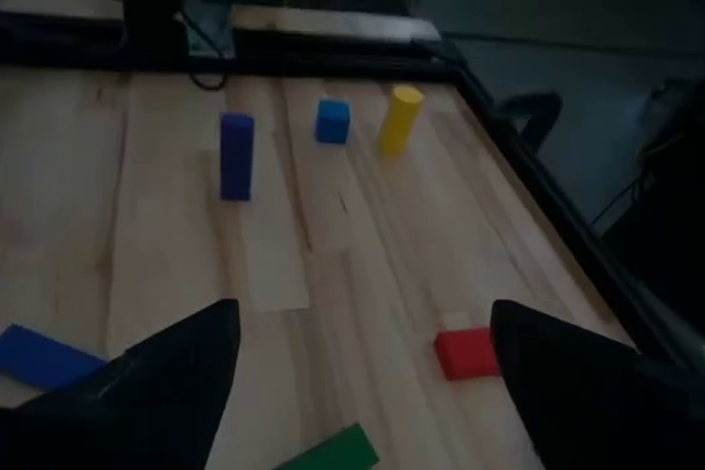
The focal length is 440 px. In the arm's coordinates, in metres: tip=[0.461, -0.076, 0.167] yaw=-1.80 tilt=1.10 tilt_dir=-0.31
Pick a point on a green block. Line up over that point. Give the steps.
Green block: at (313, 462)
Where the gripper would land: below the picture
Offset right in the picture ≈ 0.005 m
Offset up in the picture ≈ 0.008 m
Picture right, in the arm's axes = (cos(yaw), sin(yaw)) = (cos(-1.80), sin(-1.80)) = (-0.227, -0.974)
Picture up, in the arm's axes = (-sin(yaw), cos(yaw)) = (0.974, -0.227)
Move = offset right * picture right + offset up * picture up = 0.005 * (-0.227, -0.974) + 0.008 * (0.974, -0.227) = (0.007, -0.007) m
Goal = tip + move = (0.461, -0.076) + (0.007, -0.007) = (0.468, -0.083) m
Distance to move = sqrt(0.007^2 + (-0.007)^2) = 0.010 m
Lined up before moving (within 0.02 m)? 0.010 < 0.02, so yes
